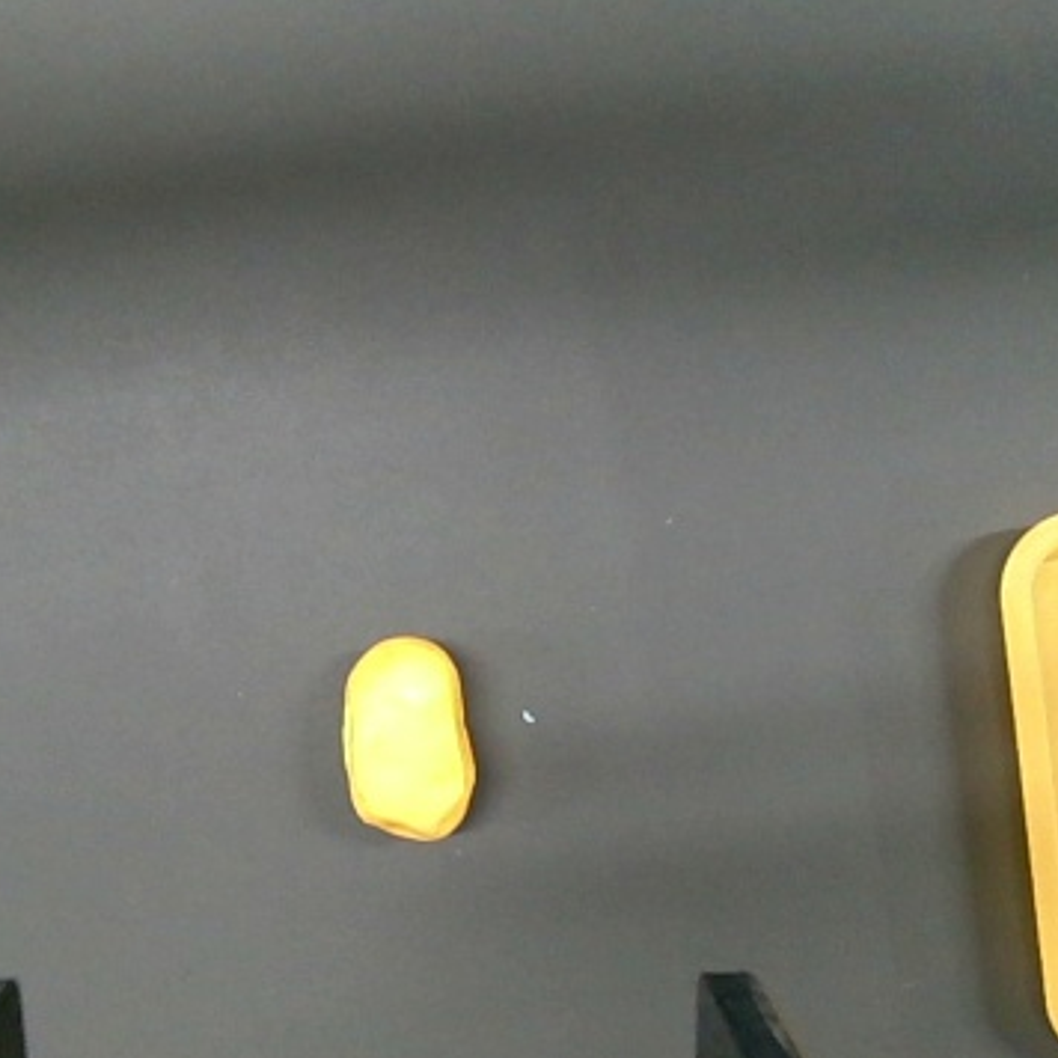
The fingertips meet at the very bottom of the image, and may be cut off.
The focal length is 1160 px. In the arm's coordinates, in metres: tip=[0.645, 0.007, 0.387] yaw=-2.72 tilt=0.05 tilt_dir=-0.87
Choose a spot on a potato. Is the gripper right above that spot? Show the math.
Potato: at (408, 738)
Spot straight below the gripper: (427, 727)
Offset right in the picture ~ -0.008 m
Offset up in the picture ~ -0.004 m
Picture right, in the arm's axes = (cos(yaw), sin(yaw)) = (cos(-2.72), sin(-2.72)) = (-0.912, -0.409)
Picture up, in the arm's axes = (-sin(yaw), cos(yaw)) = (0.409, -0.912)
Move = offset right * picture right + offset up * picture up = -0.008 * (-0.912, -0.409) + (-0.004) * (0.409, -0.912) = (0.006, 0.007) m
Goal = tip + move = (0.645, 0.007) + (0.006, 0.007) = (0.651, 0.014) m
Length of the move = sqrt(0.006**2 + 0.007**2) = 0.009 m
Lined up (within 0.02 m)? 0.009 < 0.02, so yes
